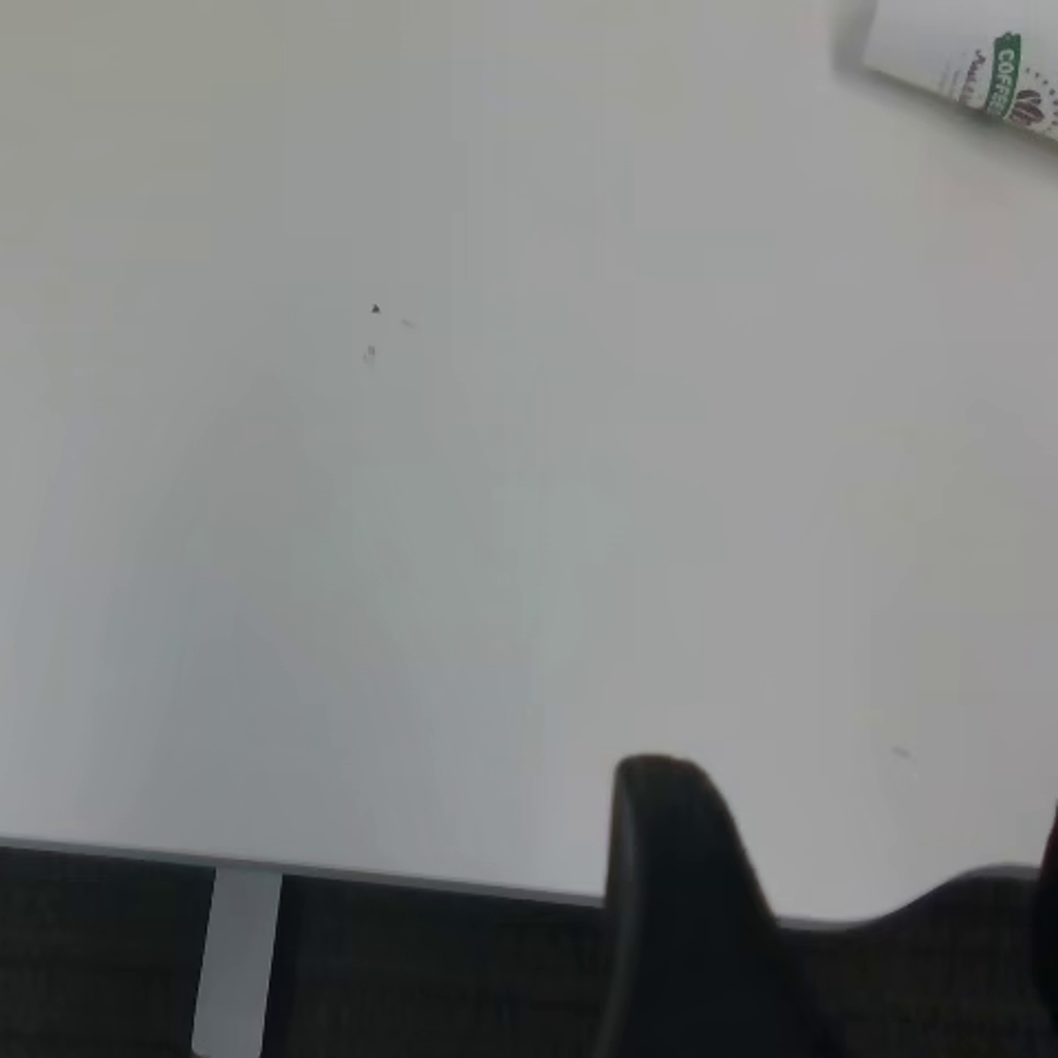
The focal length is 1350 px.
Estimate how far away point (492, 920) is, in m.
1.20
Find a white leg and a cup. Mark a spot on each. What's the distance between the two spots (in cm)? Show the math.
White leg: pixel (236, 970), depth ≈ 115.8 cm
Cup: pixel (970, 54), depth ≈ 59.1 cm
Difference across the image ≈ 68.7 cm
Depth difference = 115.8 − 59.1 = 56.7 cm
Straight-line distance = √(difference across the image² + depth difference²) = √(68.7² + 56.7²) = 89.1 cm
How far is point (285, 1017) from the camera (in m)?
1.16
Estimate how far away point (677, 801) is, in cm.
11.6
